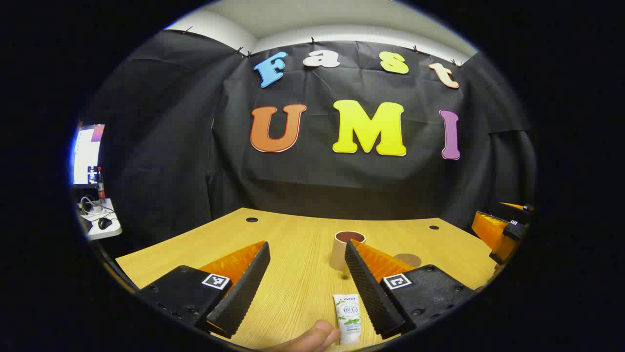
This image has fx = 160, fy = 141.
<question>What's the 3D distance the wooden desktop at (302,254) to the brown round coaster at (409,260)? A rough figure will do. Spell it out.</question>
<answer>Twenty-eight centimetres</answer>
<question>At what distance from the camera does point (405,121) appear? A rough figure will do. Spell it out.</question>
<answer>Fifty-eight centimetres</answer>
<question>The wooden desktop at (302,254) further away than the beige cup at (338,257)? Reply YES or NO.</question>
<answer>YES</answer>
